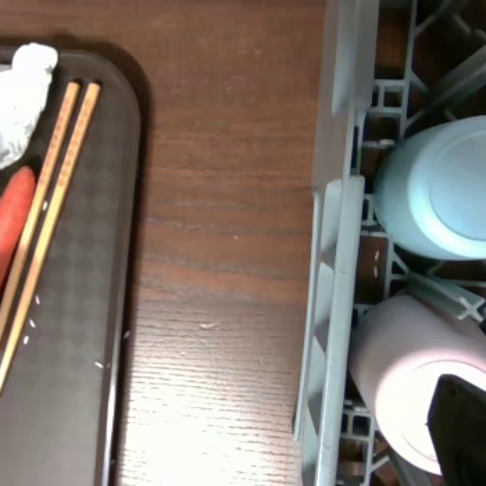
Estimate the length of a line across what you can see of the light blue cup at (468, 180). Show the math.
Real size ≈ 5.5 cm
Opposite edges: (457, 120), (484, 257)
Size in pixels = √((484 − 457)² + (257 − 120)²) = 140 px
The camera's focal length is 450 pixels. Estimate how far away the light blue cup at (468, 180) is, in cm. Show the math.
Depth = focal length × real size ÷ size in pixels = 450 × 5.5 ÷ 140 = 17.7 cm
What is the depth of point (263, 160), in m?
0.293
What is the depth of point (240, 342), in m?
0.304
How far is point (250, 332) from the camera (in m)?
0.303
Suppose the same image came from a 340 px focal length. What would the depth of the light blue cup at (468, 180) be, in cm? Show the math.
Depth = focal length × real size ÷ size in pixels = 340 × 5.5 ÷ 140 = 13.4 cm
